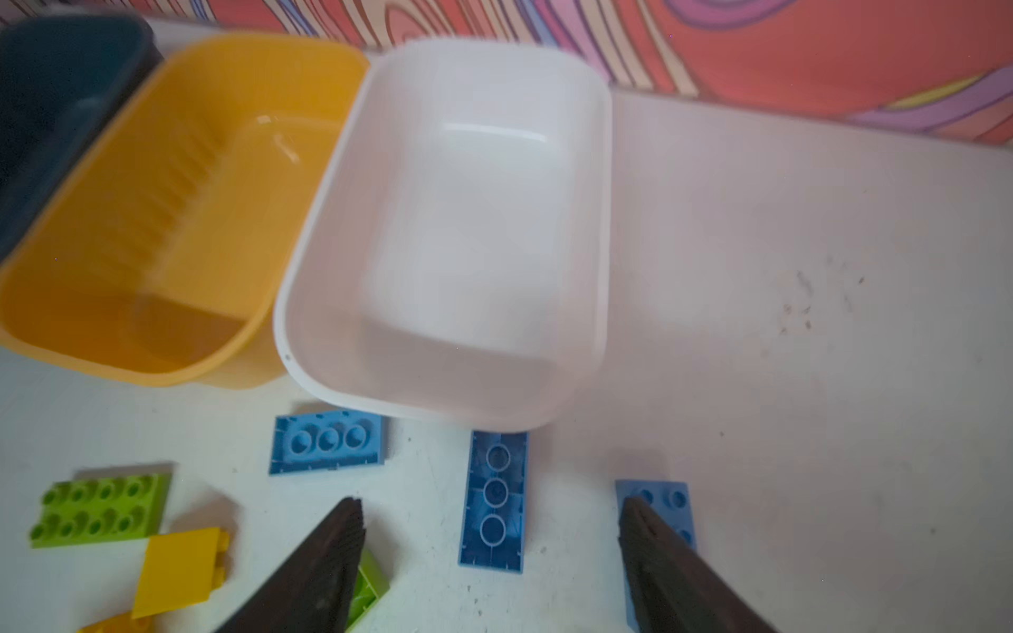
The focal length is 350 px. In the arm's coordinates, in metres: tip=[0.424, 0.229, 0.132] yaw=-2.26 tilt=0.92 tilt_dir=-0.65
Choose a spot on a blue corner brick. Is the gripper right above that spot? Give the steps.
Blue corner brick: at (497, 462)
Spot straight below the gripper: (493, 507)
Offset right in the picture ≈ 0.003 m
Offset up in the picture ≈ 0.020 m
Picture right, in the arm's axes = (cos(yaw), sin(yaw)) = (cos(-2.26), sin(-2.26)) = (-0.636, -0.772)
Picture up, in the arm's axes = (-sin(yaw), cos(yaw)) = (0.772, -0.636)
Move = offset right * picture right + offset up * picture up = 0.003 * (-0.636, -0.772) + 0.020 * (0.772, -0.636) = (0.014, -0.015) m
Goal = tip + move = (0.424, 0.229) + (0.014, -0.015) = (0.438, 0.214) m
Length of the move = sqrt(0.014^2 + (-0.015)^2) = 0.021 m
Lined up (within 0.02 m)? 0.021 >= 0.02, so no
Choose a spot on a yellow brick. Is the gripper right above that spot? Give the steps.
Yellow brick: at (181, 574)
Spot straight below the gripper: (493, 507)
Offset right in the picture ≈ -0.156 m
Offset up in the picture ≈ -0.028 m
Picture right, in the arm's axes = (cos(yaw), sin(yaw)) = (cos(-2.26), sin(-2.26)) = (-0.636, -0.772)
Picture up, in the arm's axes = (-sin(yaw), cos(yaw)) = (0.772, -0.636)
Move = offset right * picture right + offset up * picture up = -0.156 * (-0.636, -0.772) + (-0.028) * (0.772, -0.636) = (0.078, 0.138) m
Goal = tip + move = (0.424, 0.229) + (0.078, 0.138) = (0.502, 0.367) m
Length of the move = sqrt(0.078^2 + 0.138^2) = 0.159 m
Lined up (within 0.02 m)? 0.159 >= 0.02, so no
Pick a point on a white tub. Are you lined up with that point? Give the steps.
White tub: at (441, 306)
Spot straight below the gripper: (493, 507)
Offset right in the picture ≈ -0.034 m
Offset up in the picture ≈ 0.116 m
Picture right, in the arm's axes = (cos(yaw), sin(yaw)) = (cos(-2.26), sin(-2.26)) = (-0.636, -0.772)
Picture up, in the arm's axes = (-sin(yaw), cos(yaw)) = (0.772, -0.636)
Move = offset right * picture right + offset up * picture up = -0.034 * (-0.636, -0.772) + 0.116 * (0.772, -0.636) = (0.111, -0.048) m
Goal = tip + move = (0.424, 0.229) + (0.111, -0.048) = (0.535, 0.181) m
Length of the move = sqrt(0.111^2 + (-0.048)^2) = 0.121 m
Lined up (within 0.02 m)? 0.121 >= 0.02, so no
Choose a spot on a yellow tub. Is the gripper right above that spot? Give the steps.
Yellow tub: at (142, 273)
Spot straight below the gripper: (493, 507)
Offset right in the picture ≈ -0.254 m
Offset up in the picture ≈ 0.145 m
Picture right, in the arm's axes = (cos(yaw), sin(yaw)) = (cos(-2.26), sin(-2.26)) = (-0.636, -0.772)
Picture up, in the arm's axes = (-sin(yaw), cos(yaw)) = (0.772, -0.636)
Move = offset right * picture right + offset up * picture up = -0.254 * (-0.636, -0.772) + 0.145 * (0.772, -0.636) = (0.273, 0.104) m
Goal = tip + move = (0.424, 0.229) + (0.273, 0.104) = (0.697, 0.333) m
Length of the move = sqrt(0.273^2 + 0.104^2) = 0.292 m
Lined up (within 0.02 m)? 0.292 >= 0.02, so no
